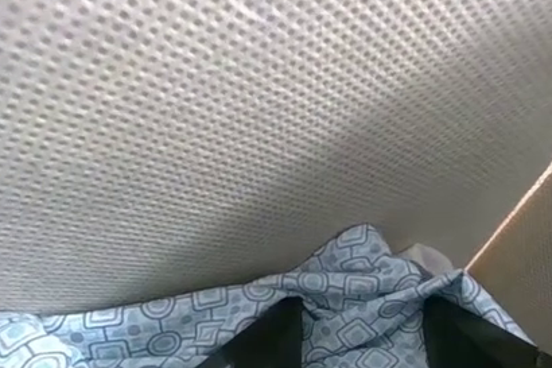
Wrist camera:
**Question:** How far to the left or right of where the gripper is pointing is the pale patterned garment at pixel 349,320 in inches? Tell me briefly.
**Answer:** Something like 0.2 in to the left.

